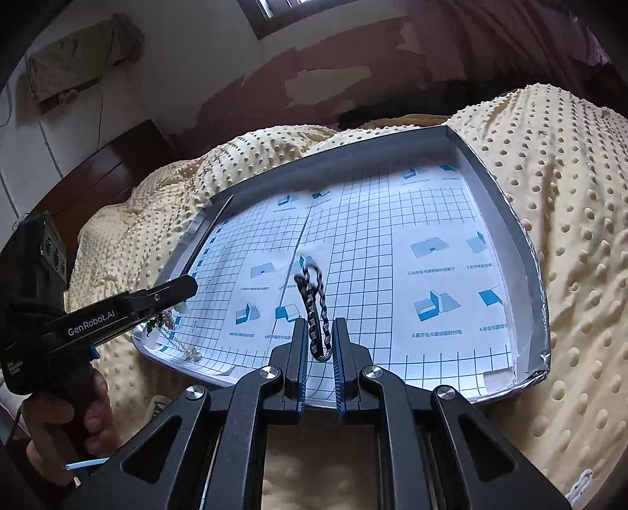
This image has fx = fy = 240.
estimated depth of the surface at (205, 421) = 54 mm.
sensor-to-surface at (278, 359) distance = 88 mm.
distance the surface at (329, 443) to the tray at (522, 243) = 151 mm.
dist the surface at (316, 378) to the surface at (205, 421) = 88 mm.
